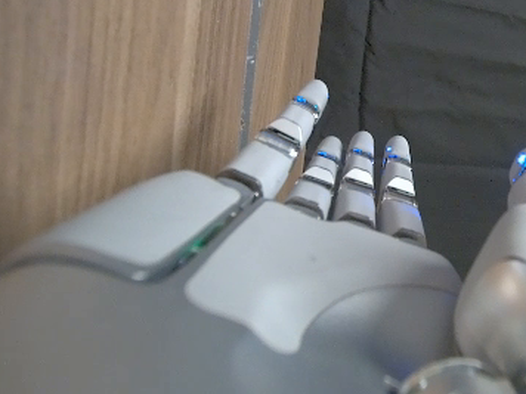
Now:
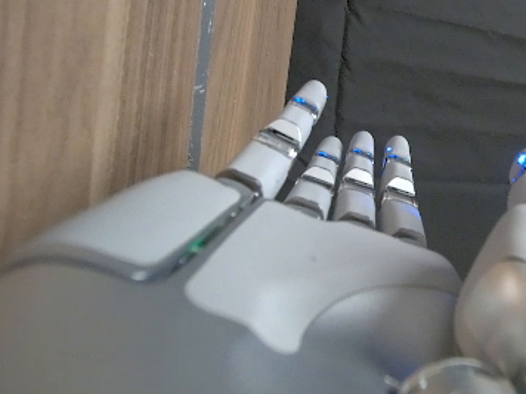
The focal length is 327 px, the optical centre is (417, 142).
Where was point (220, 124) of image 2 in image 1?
[265, 96]
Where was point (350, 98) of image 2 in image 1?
[374, 82]
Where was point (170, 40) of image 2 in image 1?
[231, 10]
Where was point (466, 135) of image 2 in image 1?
[486, 120]
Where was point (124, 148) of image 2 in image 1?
[197, 104]
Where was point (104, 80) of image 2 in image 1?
[185, 39]
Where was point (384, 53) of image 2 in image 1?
[407, 38]
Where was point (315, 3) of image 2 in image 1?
out of view
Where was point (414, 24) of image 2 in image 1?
[437, 9]
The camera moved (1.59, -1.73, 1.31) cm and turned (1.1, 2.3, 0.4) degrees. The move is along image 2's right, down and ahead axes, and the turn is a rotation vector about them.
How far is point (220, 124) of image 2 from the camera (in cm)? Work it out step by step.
Match in image 1: (265, 96)
Lens distortion: small
Corrected for the turn = (265, 96) rotated by (-1.1, -2.3, -0.4) degrees = (249, 103)
Shift in x = 249 − 220 = 29 px
Pixels from centre = 249 − 417 = -168 px
Depth = (focal length × move right − pixels from centre × move ahead) ÷ shift = (327 × 1.59 − (-168) × 1.31) ÷ 29 = (519.93 − (-220.08)) ÷ 29 = 740.01 ÷ 29 = 25.5 cm
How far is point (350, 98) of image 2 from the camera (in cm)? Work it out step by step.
Match in image 1: (374, 82)
Lens distortion: small
Corrected for the turn = (374, 82) rotated by (-1.1, -2.3, -0.4) degrees = (360, 88)
Shift in x = 360 − 350 = 10 px
Pixels from centre = 360 − 417 = -57 px
Depth = (focal length × move right − pixels from centre × move ahead) ÷ shift = (327 × 1.59 − (-57) × 1.31) ÷ 10 = (519.93 − (-74.67)) ÷ 10 = 594.6 ÷ 10 = 59.5 cm
